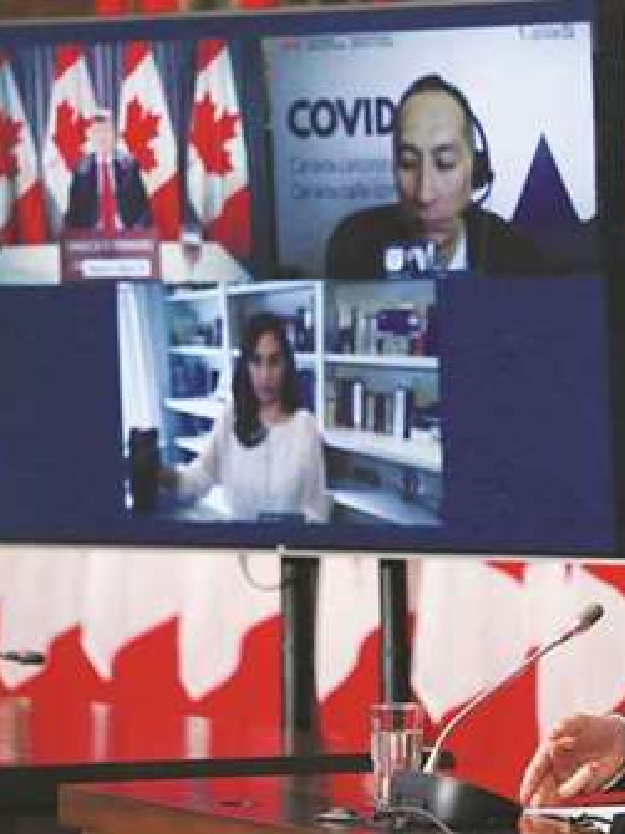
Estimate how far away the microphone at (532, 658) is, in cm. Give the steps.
Opposite edges: (422, 765), (597, 603)
Physical size parallel to the image plane ≈ 26.4 cm
Size in pixels = √((597 - 422)² + (765 - 603)²) = 238 px
Focal length ≈ 4320 px
Depth = focal length × physical size / size in pixels = 4320 × 26.4 / 238 = 479.2 cm
